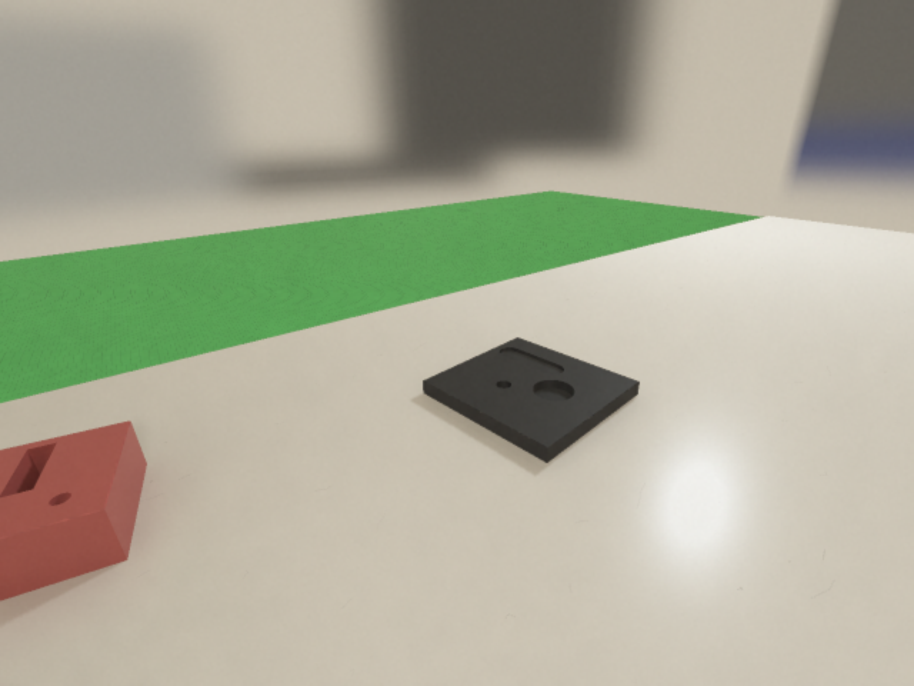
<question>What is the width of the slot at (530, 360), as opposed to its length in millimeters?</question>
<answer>~18 mm</answer>
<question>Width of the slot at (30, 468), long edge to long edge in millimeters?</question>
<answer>~13 mm</answer>
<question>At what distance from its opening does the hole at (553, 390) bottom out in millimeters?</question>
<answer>~7 mm</answer>
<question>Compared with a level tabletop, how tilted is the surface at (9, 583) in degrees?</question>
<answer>~90 degrees</answer>
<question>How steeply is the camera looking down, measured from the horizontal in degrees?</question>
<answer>~25 degrees</answer>
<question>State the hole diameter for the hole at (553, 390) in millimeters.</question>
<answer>~29 mm</answer>
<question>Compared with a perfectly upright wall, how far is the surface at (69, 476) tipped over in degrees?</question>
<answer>~90 degrees</answer>
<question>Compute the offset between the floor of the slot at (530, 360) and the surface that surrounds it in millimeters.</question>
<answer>~3 mm</answer>
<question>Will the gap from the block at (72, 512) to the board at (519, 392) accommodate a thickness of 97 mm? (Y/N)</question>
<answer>Y</answer>
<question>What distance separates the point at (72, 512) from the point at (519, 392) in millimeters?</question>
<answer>~250 mm</answer>
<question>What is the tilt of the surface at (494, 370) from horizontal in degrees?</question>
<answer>~0 degrees</answer>
